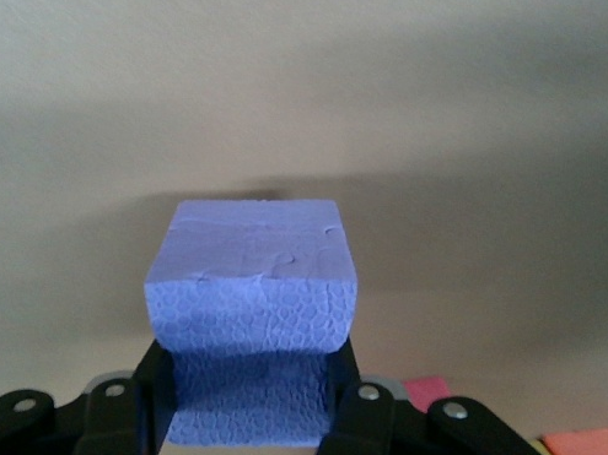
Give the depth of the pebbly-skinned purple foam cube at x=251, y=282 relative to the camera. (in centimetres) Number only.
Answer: 12.9
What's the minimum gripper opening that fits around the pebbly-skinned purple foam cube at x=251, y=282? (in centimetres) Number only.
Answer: 5.5
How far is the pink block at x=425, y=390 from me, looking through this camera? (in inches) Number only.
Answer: 10.5
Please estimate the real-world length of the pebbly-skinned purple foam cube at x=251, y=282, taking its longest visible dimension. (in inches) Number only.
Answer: 3.2
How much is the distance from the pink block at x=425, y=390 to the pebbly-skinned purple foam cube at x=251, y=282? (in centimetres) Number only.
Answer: 18.7
